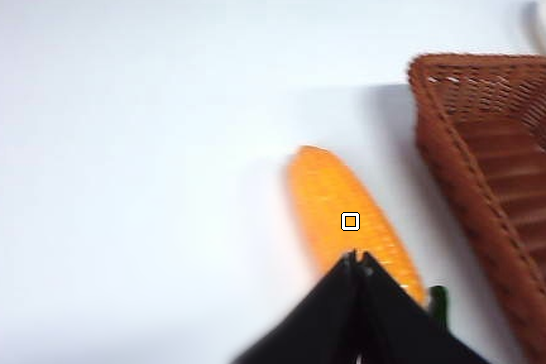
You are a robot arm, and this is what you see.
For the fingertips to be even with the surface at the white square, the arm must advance 184 millimeters.
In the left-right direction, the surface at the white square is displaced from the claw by 4 millimeters to the left.
